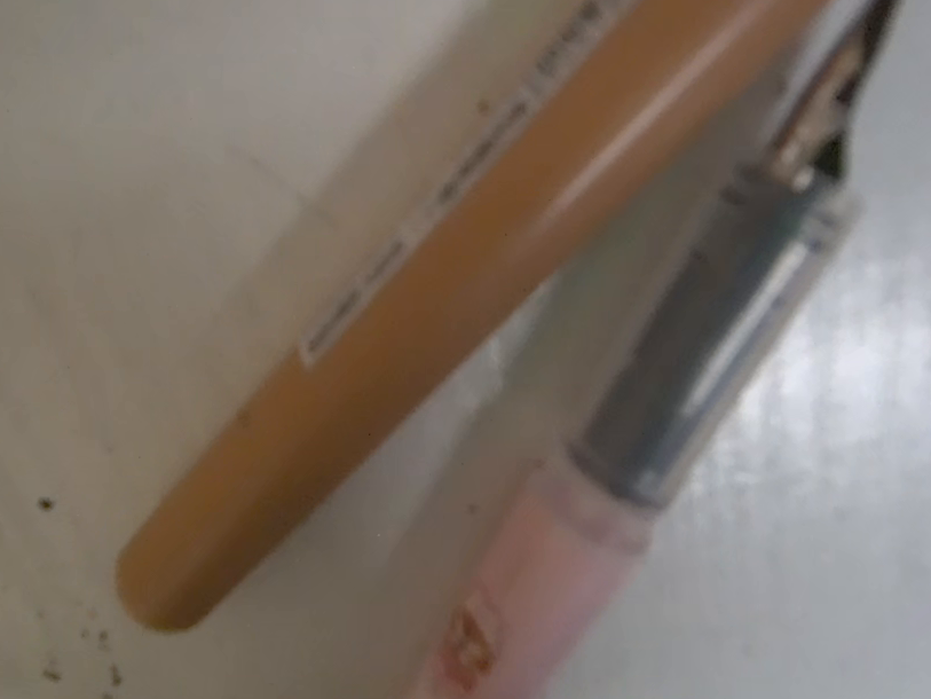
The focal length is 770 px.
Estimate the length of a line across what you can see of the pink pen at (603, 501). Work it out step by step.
Real span: about 1.1 cm
Edge pixels: (545, 463), (650, 532)
Span in pixels = sqrt((650 - 545)^2 + (532 - 463)^2) = 126 px
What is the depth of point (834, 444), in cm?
7.0
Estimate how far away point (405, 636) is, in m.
0.082
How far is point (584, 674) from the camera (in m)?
0.083
